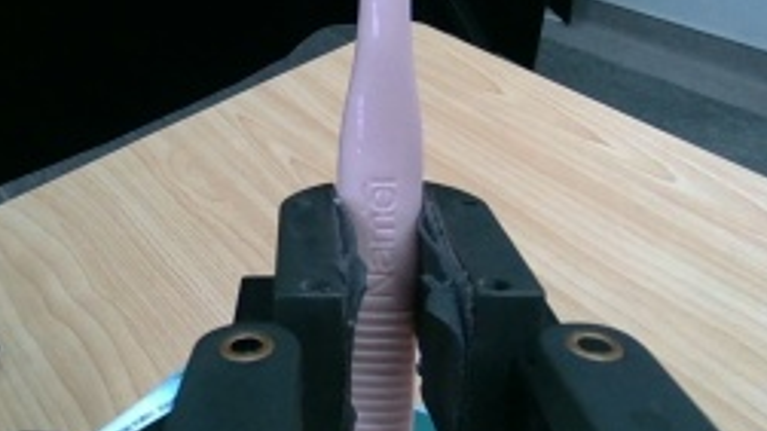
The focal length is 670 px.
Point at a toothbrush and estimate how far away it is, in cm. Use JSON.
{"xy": [380, 163], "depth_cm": 9.5}
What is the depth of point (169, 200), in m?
0.452
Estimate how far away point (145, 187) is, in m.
0.465
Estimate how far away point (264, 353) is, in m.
0.070
